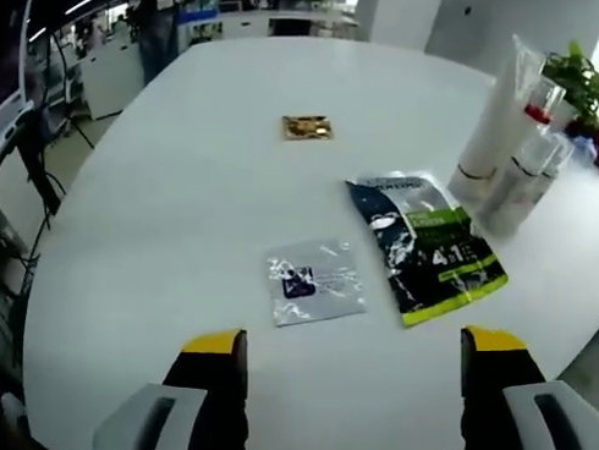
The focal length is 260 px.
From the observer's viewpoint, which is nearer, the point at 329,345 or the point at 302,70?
the point at 329,345

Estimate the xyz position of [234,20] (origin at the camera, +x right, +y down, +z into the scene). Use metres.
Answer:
(-0.636, -1.661, 1.599)

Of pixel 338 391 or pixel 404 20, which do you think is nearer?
pixel 338 391

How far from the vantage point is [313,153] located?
285 millimetres

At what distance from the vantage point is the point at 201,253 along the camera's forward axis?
19.8 centimetres

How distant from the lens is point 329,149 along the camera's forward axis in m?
0.292

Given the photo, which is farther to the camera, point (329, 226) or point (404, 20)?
point (404, 20)

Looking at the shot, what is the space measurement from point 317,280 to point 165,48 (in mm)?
2264

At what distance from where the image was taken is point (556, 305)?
155 mm

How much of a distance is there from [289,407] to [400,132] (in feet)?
1.153

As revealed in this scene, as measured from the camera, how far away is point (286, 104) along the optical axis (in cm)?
37.2

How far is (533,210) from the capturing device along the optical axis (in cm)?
24.5

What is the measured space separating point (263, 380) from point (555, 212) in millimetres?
436

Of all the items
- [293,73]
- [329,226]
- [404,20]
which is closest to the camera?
[329,226]

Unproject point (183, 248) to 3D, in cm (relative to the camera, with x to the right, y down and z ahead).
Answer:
(-9.7, 1.9, 20.0)

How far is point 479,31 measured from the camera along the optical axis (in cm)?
171.0

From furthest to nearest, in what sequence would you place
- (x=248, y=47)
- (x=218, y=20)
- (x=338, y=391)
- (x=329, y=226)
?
1. (x=218, y=20)
2. (x=248, y=47)
3. (x=329, y=226)
4. (x=338, y=391)

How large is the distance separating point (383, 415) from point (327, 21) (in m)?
2.619

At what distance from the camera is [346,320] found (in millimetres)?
166

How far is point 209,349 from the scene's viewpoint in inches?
3.56

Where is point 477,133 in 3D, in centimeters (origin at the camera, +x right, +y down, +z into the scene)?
(16.8, -9.0, 19.6)

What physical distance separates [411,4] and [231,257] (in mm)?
2935

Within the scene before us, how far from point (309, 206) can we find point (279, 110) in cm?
19.8
